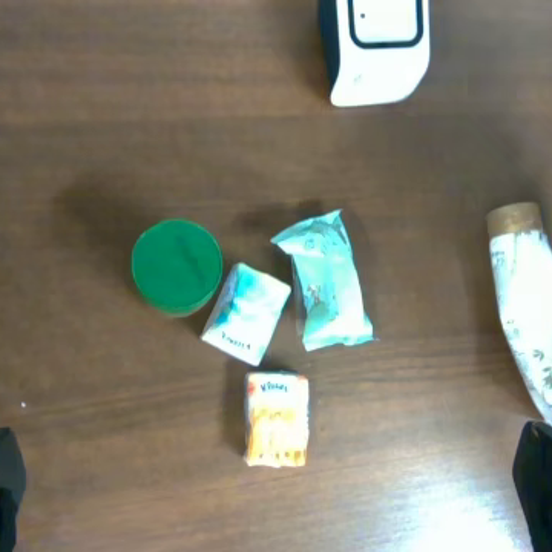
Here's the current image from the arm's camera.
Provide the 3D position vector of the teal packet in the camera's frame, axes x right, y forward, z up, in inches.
[2.0, 16.2, -1.5]
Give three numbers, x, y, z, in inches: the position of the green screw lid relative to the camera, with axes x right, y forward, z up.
[-2.8, 14.2, 0.5]
